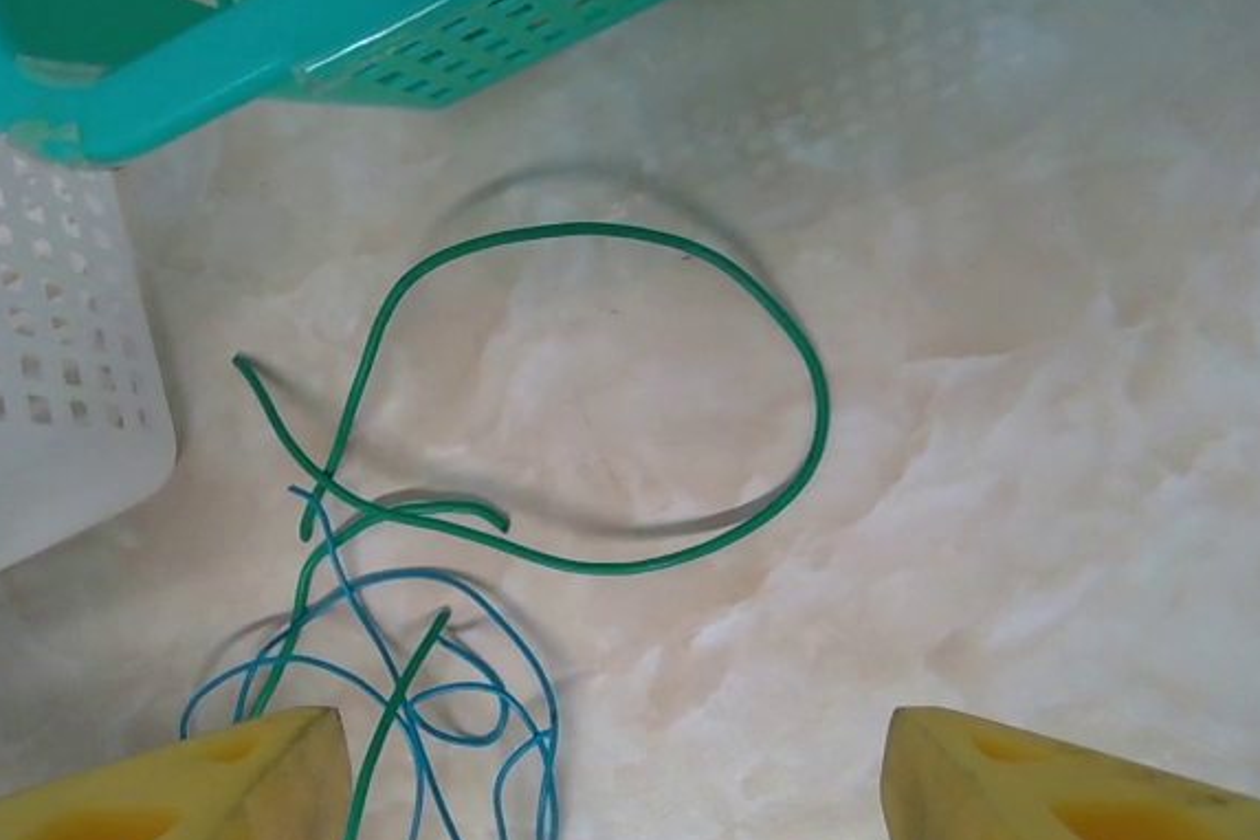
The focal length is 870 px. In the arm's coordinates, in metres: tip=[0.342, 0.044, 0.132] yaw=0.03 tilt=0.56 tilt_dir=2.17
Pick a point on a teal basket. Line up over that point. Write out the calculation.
Teal basket: at (111, 16)
Spot straight below the gripper: (772, 574)
Error right in the image ≈ -0.108 m
Error up in the image ≈ 0.111 m
Image right, in the arm's axes = (cos(yaw), sin(yaw)) = (cos(0.03), sin(0.03)) = (1.000, 0.030)
Image up, in the arm's axes = (-sin(yaw), cos(yaw)) = (-0.030, 1.000)
Move = error right × image right + error up × image up = -0.108 × (1.000, 0.030) + 0.111 × (-0.030, 1.000) = (-0.111, 0.108) m
Goal = tip + move = (0.342, 0.044) + (-0.111, 0.108) = (0.231, 0.152) m
Distance to move = √((-0.111)² + 0.108²) = 0.155 m
Already lined up (within 0.02 m)? 0.155 ≥ 0.02, so no
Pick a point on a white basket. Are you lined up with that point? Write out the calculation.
White basket: at (36, 403)
Spot straight below the gripper: (772, 574)
Error right in the image ≈ -0.163 m
Error up in the image ≈ 0.041 m
Image right, in the arm's axes = (cos(yaw), sin(yaw)) = (cos(0.03), sin(0.03)) = (1.000, 0.030)
Image up, in the arm's axes = (-sin(yaw), cos(yaw)) = (-0.030, 1.000)
Move = error right × image right + error up × image up = -0.163 × (1.000, 0.030) + 0.041 × (-0.030, 1.000) = (-0.164, 0.036) m
Goal = tip + move = (0.342, 0.044) + (-0.164, 0.036) = (0.178, 0.080) m
Distance to move = √((-0.164)² + 0.036²) = 0.168 m
Lined up (within 0.02 m)? 0.168 ≥ 0.02, so no
